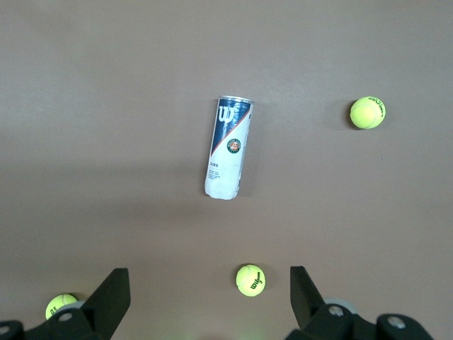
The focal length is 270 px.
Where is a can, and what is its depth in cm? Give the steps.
Pixel: (233, 116)
Opposite edges: (219, 198), (236, 97)
Size in the image = sqrt((236 - 219)**2 + (198 - 97)**2) = 102 px
Real size ~ 20.9 cm
Depth = focal length * real size / size in the image = 270 * 20.9 / 102 = 55.3 cm
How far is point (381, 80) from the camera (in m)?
0.590
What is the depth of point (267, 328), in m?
0.698
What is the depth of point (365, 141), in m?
0.613
